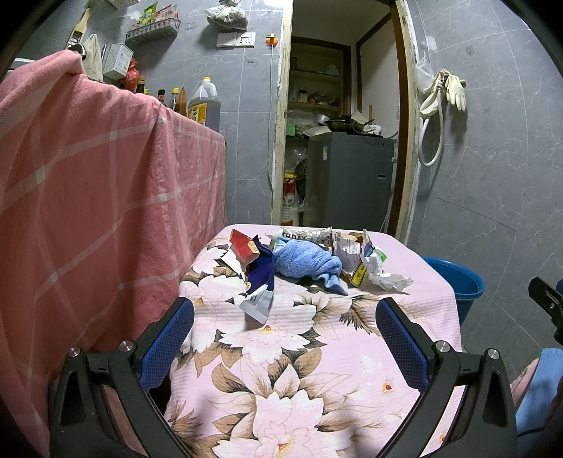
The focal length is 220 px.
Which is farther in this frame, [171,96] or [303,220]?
[303,220]

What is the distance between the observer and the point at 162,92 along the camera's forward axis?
0.65m

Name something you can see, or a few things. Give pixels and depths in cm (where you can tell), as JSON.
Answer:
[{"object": "dark blue wrapper", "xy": [261, 282], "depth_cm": 25.6}, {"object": "blue towel", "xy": [306, 262], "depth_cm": 28.2}, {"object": "grey cabinet", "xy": [348, 185], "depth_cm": 130.6}, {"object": "open doorway", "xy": [343, 140], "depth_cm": 120.1}, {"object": "pink floral cloth", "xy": [299, 352], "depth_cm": 19.4}, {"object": "red carton", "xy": [243, 244]}]

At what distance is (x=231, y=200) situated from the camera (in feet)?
2.95

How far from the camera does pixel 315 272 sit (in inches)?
11.23

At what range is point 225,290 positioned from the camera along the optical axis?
0.26 m

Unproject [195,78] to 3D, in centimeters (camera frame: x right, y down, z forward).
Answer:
(-37.1, -68.2, 68.4)

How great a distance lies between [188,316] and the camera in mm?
99

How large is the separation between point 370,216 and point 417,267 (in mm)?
1117

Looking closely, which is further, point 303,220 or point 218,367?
point 303,220

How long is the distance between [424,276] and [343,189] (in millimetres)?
1068

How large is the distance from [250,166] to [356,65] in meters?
1.88

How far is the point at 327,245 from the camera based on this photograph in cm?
34.4

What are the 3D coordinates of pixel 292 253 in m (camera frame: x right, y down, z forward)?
(0.014, 0.022, 0.290)

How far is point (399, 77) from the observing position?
0.85m

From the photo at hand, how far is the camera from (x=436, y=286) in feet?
0.93

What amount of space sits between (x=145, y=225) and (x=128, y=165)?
0.08 m

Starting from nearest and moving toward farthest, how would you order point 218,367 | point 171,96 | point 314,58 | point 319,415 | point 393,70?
point 319,415, point 218,367, point 171,96, point 393,70, point 314,58
